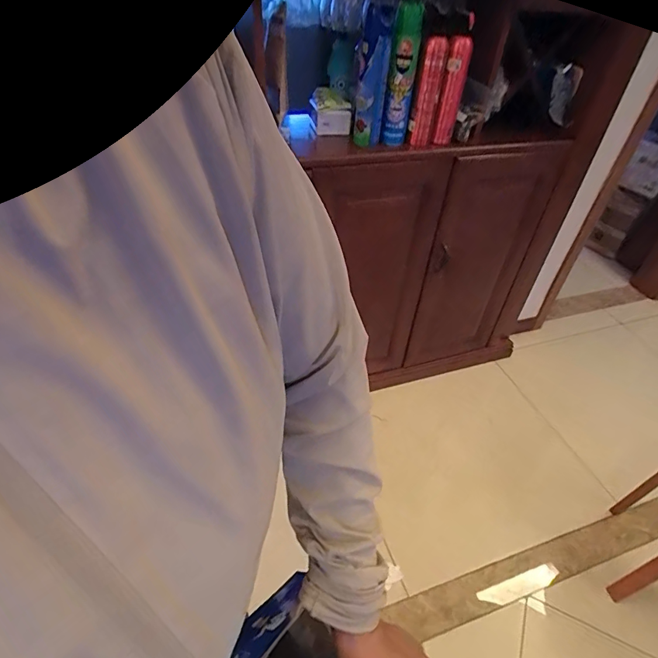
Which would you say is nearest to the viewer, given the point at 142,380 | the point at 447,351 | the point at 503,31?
the point at 142,380

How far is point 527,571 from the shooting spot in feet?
4.02

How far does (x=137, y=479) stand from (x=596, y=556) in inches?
60.38

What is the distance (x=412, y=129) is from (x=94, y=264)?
3.461ft

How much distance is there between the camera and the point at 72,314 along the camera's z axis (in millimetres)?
145

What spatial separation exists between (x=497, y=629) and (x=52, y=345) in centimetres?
133.8

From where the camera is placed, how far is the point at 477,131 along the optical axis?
1.09 meters

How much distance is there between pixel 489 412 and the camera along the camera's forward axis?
1684 millimetres

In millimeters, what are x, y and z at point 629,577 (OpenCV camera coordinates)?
(778, 644, 1070)

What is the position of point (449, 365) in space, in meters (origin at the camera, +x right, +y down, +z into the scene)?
(0.537, 0.166, 1.869)

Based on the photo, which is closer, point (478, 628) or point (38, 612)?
point (38, 612)

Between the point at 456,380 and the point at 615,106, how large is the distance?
110.6 centimetres

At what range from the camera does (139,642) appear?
163 millimetres

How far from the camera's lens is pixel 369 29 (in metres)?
0.87

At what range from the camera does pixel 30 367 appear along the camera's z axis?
0.13 metres

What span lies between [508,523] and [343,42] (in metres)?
1.49

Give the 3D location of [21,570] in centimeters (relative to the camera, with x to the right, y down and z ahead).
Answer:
(-10.2, 8.0, 13.5)

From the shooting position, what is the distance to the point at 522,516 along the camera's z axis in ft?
4.64

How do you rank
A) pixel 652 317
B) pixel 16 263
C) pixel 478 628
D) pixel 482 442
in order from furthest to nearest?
pixel 652 317, pixel 482 442, pixel 478 628, pixel 16 263

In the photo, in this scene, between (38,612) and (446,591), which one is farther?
(446,591)

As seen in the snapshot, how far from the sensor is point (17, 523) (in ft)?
0.45

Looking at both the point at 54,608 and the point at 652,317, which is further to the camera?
the point at 652,317

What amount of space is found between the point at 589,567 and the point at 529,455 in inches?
16.57
